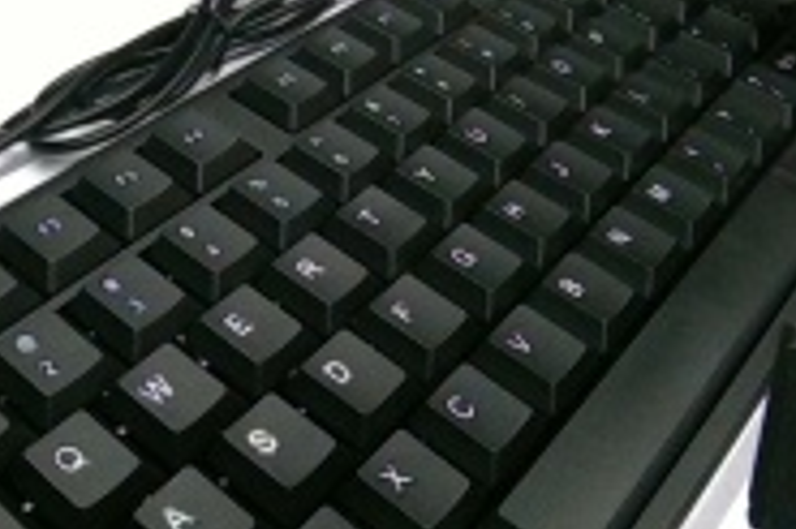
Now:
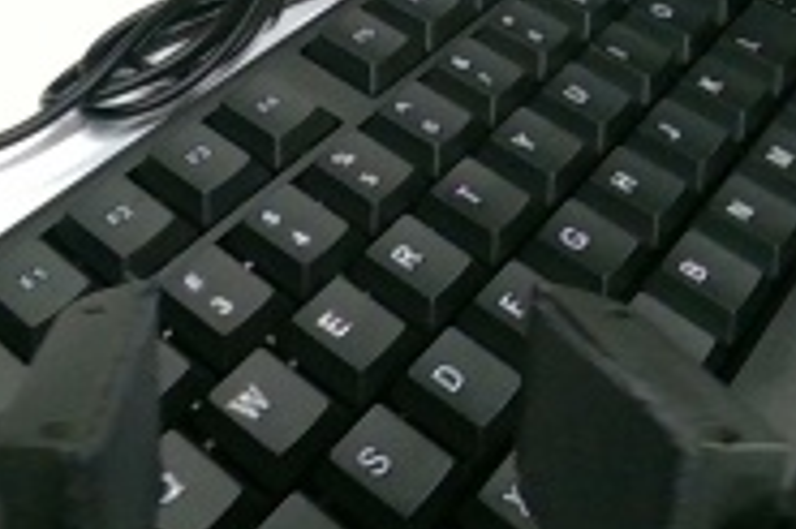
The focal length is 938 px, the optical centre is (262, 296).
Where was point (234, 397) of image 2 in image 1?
[141, 384]
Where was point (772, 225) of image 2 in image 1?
[647, 251]
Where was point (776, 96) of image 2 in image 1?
[661, 142]
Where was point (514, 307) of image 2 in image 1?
[409, 315]
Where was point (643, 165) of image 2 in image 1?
[533, 196]
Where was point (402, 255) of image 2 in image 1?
[305, 268]
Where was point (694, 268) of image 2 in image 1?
[573, 286]
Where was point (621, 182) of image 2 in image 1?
[512, 210]
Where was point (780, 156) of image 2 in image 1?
[660, 192]
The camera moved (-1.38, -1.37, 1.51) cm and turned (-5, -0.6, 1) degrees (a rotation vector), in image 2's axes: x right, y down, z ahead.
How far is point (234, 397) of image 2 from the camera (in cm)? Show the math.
In image 1: (141, 384)
Lens distortion: small
With the camera's turn undone = (141, 384) rotated by (5, 0.6, -1) degrees = (152, 304)
Shift in y = 304 - 397 = -93 px
Pixels from centre = 304 - 296 = 8 px
Depth = (focal length · move down - pixels from centre · move ahead) / shift = (938 · (-1.37) - 8 · 1.51) / (-93) = (-1285.06 - 12.08) / (-93) = -1297.14 / (-93) = 13.9 cm
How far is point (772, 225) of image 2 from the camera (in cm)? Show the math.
In image 1: (647, 251)
Lens distortion: small
With the camera's turn undone = (647, 251) rotated by (5, 0.6, -1) degrees = (660, 161)
Shift in x = 660 - 772 = -112 px
Pixels from centre = 660 - 262 = 398 px
Depth = (focal length · move right - pixels from centre · move ahead) / shift = (938 · (-1.38) - 398 · 1.51) / (-112) = (-1294.44 - 600.98) / (-112) = -1895.42 / (-112) = 16.9 cm
